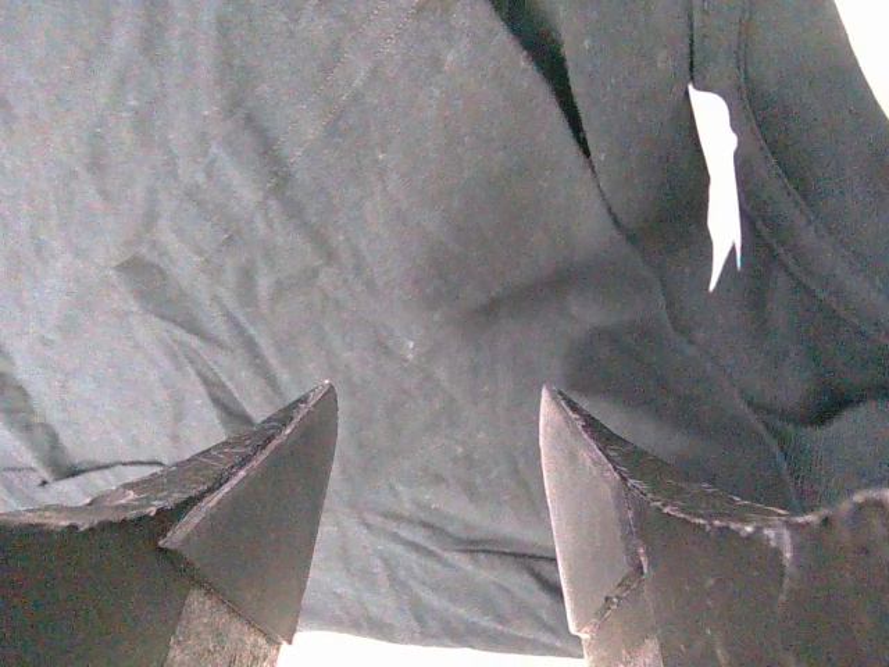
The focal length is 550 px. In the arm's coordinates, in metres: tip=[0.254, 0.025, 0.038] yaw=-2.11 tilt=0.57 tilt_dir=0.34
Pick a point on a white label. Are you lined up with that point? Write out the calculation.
White label: at (711, 110)
Where the gripper would land: (481, 347)
Offset right in the picture ~ 0.052 m
Offset up in the picture ~ 0.074 m
Picture right, in the arm's axes = (cos(yaw), sin(yaw)) = (cos(-2.11), sin(-2.11)) = (-0.513, -0.858)
Picture up, in the arm's axes = (-sin(yaw), cos(yaw)) = (0.858, -0.513)
Move = offset right * picture right + offset up * picture up = 0.052 * (-0.513, -0.858) + 0.074 * (0.858, -0.513) = (0.037, -0.083) m
New position = tip + move = (0.254, 0.025) + (0.037, -0.083) = (0.291, -0.058) m
Length of the move = sqrt(0.037**2 + (-0.083)**2) = 0.091 m
Lined up (within 0.02 m)? 0.091 >= 0.02, so no
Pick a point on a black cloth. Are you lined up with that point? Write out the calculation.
Black cloth: at (267, 200)
Where the gripper would land: (481, 347)
Offset right in the picture ~ -0.079 m
Offset up in the picture ~ 0.038 m
Picture right, in the arm's axes = (cos(yaw), sin(yaw)) = (cos(-2.11), sin(-2.11)) = (-0.513, -0.858)
Picture up, in the arm's axes = (-sin(yaw), cos(yaw)) = (0.858, -0.513)
Move = offset right * picture right + offset up * picture up = -0.079 * (-0.513, -0.858) + 0.038 * (0.858, -0.513) = (0.073, 0.048) m
New position = tip + move = (0.254, 0.025) + (0.073, 0.048) = (0.327, 0.073) m
Length of the move = sqrt(0.073**2 + 0.048**2) = 0.087 m
Lined up (within 0.02 m)? 0.087 >= 0.02, so no
